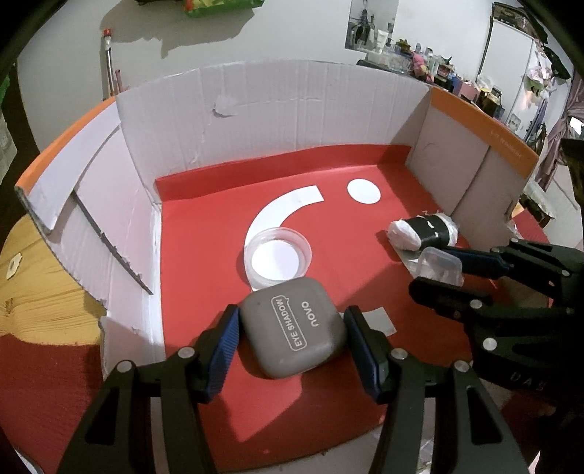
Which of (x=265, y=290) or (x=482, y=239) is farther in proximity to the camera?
(x=482, y=239)

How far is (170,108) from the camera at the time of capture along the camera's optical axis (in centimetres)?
12.2

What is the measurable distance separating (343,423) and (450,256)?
122 mm

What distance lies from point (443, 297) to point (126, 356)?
0.167 meters

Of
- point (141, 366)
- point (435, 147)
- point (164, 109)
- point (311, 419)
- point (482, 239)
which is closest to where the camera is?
point (141, 366)

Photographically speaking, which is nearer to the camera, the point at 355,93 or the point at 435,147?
the point at 355,93

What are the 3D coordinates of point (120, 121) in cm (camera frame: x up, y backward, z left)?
(8.2, -10.5, 11.7)

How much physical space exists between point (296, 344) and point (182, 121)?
161 mm

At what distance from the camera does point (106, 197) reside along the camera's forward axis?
9.1cm

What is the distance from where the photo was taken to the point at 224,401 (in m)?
0.089

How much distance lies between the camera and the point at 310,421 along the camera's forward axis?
0.084 meters

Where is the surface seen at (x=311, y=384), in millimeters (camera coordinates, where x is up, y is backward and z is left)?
(-76, -98, -10)

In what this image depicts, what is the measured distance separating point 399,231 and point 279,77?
0.473ft

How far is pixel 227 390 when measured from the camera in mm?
93

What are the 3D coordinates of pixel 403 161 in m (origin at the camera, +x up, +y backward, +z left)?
(0.088, -0.226, -0.127)

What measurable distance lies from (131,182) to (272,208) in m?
0.113

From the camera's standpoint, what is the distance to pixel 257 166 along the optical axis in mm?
183

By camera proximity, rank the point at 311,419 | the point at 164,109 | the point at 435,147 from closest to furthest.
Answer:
1. the point at 311,419
2. the point at 164,109
3. the point at 435,147

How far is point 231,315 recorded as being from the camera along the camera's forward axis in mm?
103

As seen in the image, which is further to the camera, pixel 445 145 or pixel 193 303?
pixel 445 145

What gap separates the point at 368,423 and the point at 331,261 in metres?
0.106

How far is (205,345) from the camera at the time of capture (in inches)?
3.12

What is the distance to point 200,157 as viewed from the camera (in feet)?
0.525
